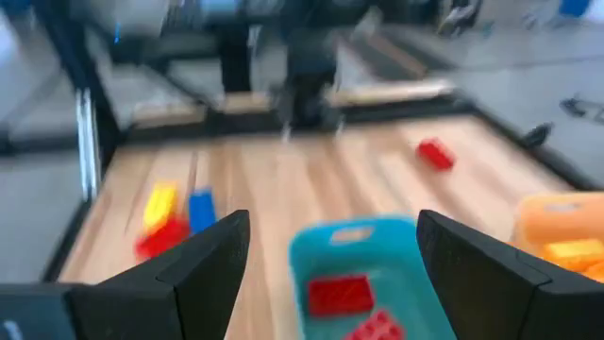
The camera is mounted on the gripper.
Say the move that gets the fingers lined up with the red block. (Unit: inches) Number only. Count left and up as positive.

-1.0, -6.8

side-to-side offset of the bin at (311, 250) from fingertips
(Unit: inches) Number only. Count left as positive.

0.2

Please estimate how far the red block lies ahead of the gripper tips along its pointing axis. (Unit: inches) Number only.

6.1

How far is it, along the gripper's heading, from the fingertips to the bin? (Unit: inches) Number only.

6.8

